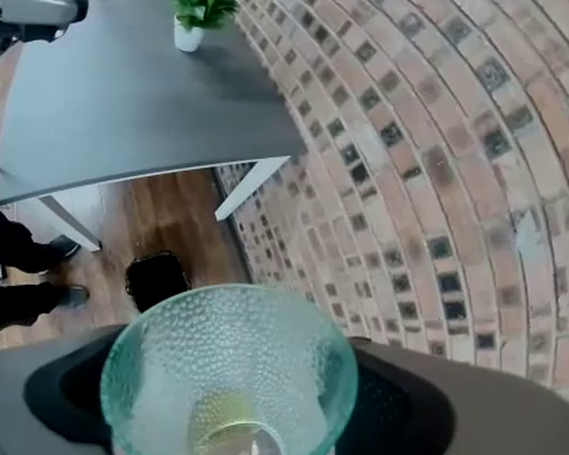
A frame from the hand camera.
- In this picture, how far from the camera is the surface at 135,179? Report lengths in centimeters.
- 101.7 centimeters.
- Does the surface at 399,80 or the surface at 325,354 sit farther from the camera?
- The surface at 399,80.
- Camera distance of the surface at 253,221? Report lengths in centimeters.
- 102.3 centimeters.
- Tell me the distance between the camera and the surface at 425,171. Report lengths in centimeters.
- 42.7 centimeters.
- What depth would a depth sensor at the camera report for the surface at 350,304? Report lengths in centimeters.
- 66.9 centimeters.
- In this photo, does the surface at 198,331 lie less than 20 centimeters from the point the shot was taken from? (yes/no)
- Yes.
